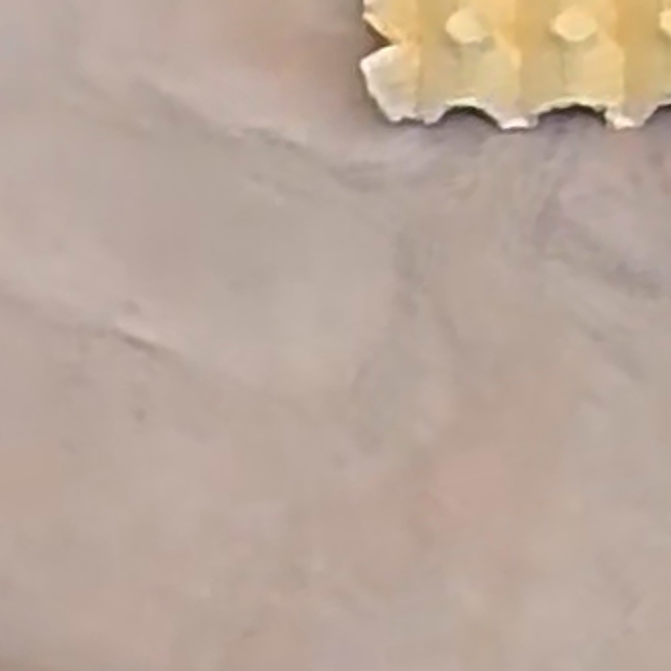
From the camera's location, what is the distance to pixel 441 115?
0.67 meters

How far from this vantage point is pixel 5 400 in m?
0.61

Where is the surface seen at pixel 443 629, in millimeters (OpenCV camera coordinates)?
(41, 112, 537)

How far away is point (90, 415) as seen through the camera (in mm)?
600

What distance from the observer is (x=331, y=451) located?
0.58 metres

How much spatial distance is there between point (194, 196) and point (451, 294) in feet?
0.44

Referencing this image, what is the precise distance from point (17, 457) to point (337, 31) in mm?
271

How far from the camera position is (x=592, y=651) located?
1.736 ft

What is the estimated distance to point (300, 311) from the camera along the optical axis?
624mm

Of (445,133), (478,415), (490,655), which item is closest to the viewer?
(490,655)

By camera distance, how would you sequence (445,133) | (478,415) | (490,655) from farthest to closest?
1. (445,133)
2. (478,415)
3. (490,655)

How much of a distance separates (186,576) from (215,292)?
5.45 inches

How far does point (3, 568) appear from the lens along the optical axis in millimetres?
563

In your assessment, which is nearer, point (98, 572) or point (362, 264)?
point (98, 572)

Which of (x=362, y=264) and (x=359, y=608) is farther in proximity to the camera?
(x=362, y=264)

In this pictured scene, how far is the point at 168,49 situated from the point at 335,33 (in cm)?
8.5

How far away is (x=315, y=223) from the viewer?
65.4 cm

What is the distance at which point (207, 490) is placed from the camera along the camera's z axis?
1.891 ft

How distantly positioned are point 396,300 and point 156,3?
0.733ft

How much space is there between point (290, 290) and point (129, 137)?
126 mm

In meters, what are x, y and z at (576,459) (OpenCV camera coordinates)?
(0.098, 0.051, 0.574)

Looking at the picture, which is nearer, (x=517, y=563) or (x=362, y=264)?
(x=517, y=563)

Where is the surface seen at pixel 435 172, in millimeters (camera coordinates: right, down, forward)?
(47, -77, 663)
